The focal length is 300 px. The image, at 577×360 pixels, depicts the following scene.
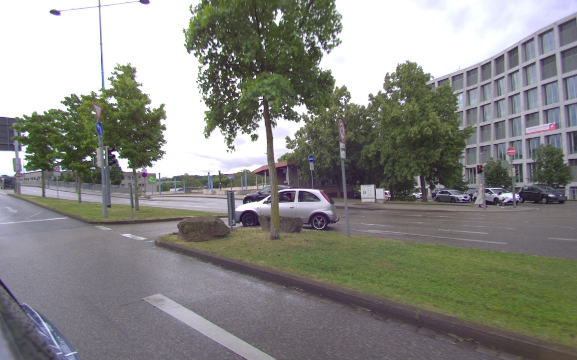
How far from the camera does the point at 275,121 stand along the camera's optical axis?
740cm

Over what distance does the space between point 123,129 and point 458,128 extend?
25.7 meters

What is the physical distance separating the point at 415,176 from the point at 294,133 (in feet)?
43.1

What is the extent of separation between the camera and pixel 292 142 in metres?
30.8

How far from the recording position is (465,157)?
22.8 metres

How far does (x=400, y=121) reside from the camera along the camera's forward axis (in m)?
22.0

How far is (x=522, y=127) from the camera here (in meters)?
46.0

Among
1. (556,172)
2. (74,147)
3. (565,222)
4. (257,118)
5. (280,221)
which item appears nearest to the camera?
(280,221)

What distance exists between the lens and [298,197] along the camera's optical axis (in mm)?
10350

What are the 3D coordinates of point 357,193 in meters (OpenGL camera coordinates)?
(9.54, -1.83, -39.12)

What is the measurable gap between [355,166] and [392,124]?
18.7ft

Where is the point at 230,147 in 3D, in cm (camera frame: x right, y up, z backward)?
(-154, 89, -864)

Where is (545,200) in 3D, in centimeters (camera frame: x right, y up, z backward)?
(2166, -177, -2484)

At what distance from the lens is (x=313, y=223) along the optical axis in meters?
10.1

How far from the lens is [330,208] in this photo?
10.2 metres

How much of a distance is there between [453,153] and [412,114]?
213 inches

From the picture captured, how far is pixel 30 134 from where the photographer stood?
26.6 m

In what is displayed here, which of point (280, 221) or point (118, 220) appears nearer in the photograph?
point (280, 221)

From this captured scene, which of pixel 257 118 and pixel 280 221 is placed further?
pixel 257 118

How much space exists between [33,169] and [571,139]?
205 feet

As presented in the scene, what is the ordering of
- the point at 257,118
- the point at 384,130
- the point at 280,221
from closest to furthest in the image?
the point at 280,221
the point at 257,118
the point at 384,130

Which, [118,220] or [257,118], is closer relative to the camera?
[257,118]

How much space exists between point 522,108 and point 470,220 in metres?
45.3
